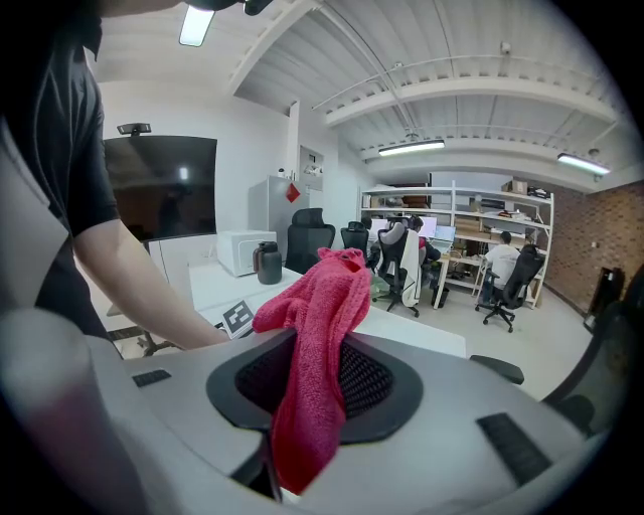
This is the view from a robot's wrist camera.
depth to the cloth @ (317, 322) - 0.09 metres
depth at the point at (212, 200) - 0.93 metres
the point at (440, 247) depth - 1.91 metres
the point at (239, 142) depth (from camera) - 1.45 metres
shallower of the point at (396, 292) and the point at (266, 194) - the point at (266, 194)
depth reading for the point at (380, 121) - 1.94 metres
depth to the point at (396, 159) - 2.95 metres
